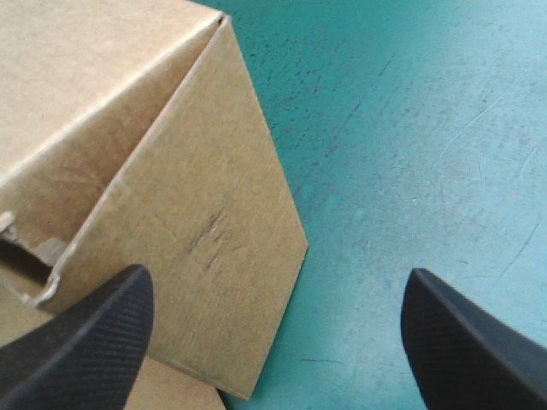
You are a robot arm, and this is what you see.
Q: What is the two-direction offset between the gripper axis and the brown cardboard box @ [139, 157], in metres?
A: The gripper should go 0.037 metres left and 0.040 metres up.
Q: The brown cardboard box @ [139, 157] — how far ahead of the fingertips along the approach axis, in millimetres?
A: It's 6 millimetres.
